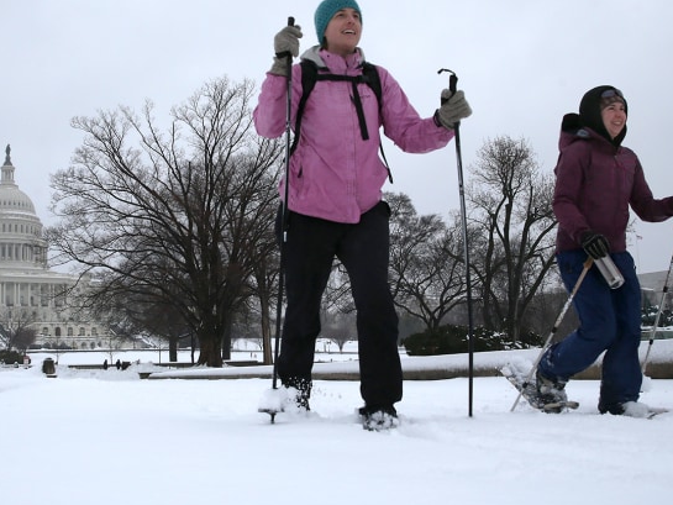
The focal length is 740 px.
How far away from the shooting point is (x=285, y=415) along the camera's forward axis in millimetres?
3501

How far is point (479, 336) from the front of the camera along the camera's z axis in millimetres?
15910

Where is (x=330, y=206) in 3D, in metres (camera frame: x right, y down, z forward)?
(-0.03, -0.22, 3.57)

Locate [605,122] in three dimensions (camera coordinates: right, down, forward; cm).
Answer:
(151, -73, 422)

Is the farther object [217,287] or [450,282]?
[450,282]

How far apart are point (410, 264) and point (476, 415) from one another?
30035 mm

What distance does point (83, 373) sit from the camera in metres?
30.0

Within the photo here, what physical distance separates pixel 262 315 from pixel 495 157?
1098 centimetres

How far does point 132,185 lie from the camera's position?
87.2ft

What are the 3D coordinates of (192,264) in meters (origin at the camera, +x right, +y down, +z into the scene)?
(-5.16, 0.44, 26.30)

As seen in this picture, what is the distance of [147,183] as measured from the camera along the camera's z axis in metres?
27.3

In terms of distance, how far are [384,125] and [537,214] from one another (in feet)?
78.7

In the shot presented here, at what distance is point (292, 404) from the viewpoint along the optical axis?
351 cm

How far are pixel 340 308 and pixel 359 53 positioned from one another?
2914 cm

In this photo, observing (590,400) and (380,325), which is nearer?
(380,325)

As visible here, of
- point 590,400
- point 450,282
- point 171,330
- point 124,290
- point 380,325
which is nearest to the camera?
point 380,325

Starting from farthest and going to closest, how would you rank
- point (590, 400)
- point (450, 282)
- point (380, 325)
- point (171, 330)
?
1. point (171, 330)
2. point (450, 282)
3. point (590, 400)
4. point (380, 325)

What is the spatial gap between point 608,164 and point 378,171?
54.7 inches

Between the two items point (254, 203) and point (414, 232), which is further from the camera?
point (414, 232)

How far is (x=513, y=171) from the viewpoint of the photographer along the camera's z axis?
26.8 metres

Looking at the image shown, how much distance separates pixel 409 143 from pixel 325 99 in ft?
1.70

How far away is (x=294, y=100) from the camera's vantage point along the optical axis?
3742mm

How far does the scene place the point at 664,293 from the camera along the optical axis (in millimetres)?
5137
